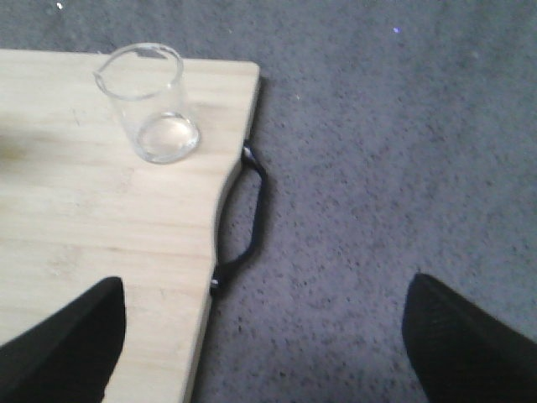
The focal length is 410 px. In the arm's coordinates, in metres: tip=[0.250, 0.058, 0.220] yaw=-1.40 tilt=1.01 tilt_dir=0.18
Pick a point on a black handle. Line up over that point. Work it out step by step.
Black handle: pixel (259, 211)
Spot straight below the gripper: (280, 390)
Error right in the picture: about -0.008 m
Error up in the picture: about 0.098 m
Picture right, in the arm's axes = (cos(yaw), sin(yaw)) = (cos(-1.40), sin(-1.40)) = (0.170, -0.985)
Picture up, in the arm's axes = (-sin(yaw), cos(yaw)) = (0.985, 0.170)
Move = error right * picture right + error up * picture up = -0.008 * (0.170, -0.985) + 0.098 * (0.985, 0.170) = (0.095, 0.025) m
Target = tip + move = (0.250, 0.058) + (0.095, 0.025) = (0.345, 0.083) m
Distance to move = sqrt(0.095^2 + 0.025^2) = 0.098 m
Lined up to begin with (within 0.02 m)? 0.098 >= 0.02, so no
